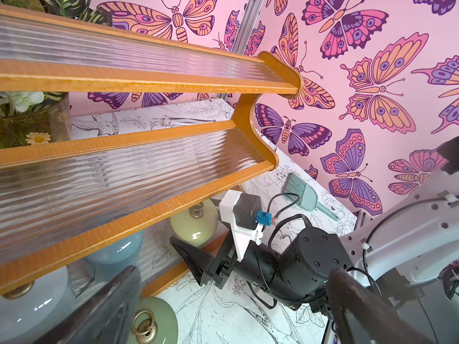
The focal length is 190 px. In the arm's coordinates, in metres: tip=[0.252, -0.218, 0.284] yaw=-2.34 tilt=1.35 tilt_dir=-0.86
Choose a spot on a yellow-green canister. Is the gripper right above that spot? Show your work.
Yellow-green canister: at (194, 226)
Going straight down, the gripper lands at: (185, 334)
Error right in the image ≈ -0.003 m
Error up in the image ≈ 0.128 m
Image right, in the arm's axes = (cos(yaw), sin(yaw)) = (cos(-2.34), sin(-2.34)) = (-0.696, -0.718)
Image up, in the arm's axes = (-sin(yaw), cos(yaw)) = (0.718, -0.696)
Move = error right × image right + error up × image up = -0.003 × (-0.696, -0.718) + 0.128 × (0.718, -0.696) = (0.094, -0.087) m
Goal = tip + move = (0.252, -0.218) + (0.094, -0.087) = (0.346, -0.305) m
Length of the move = √(0.094² + (-0.087)²) = 0.128 m
Lined up (within 0.02 m)? 0.128 ≥ 0.02, so no
